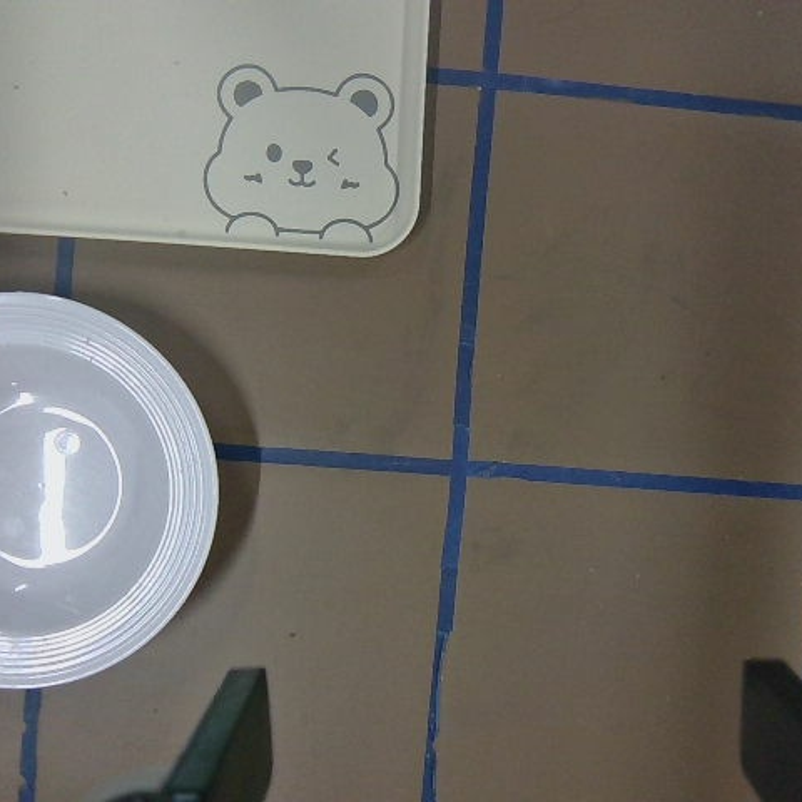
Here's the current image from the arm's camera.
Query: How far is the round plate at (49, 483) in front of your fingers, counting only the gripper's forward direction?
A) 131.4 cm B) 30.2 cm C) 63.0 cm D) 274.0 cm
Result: B) 30.2 cm
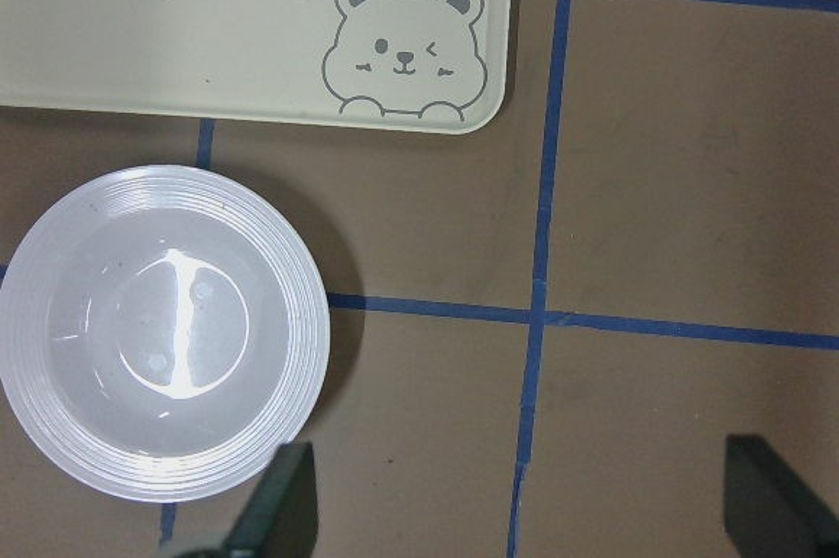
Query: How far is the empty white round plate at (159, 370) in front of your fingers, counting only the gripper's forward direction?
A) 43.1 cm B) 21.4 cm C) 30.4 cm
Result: C) 30.4 cm
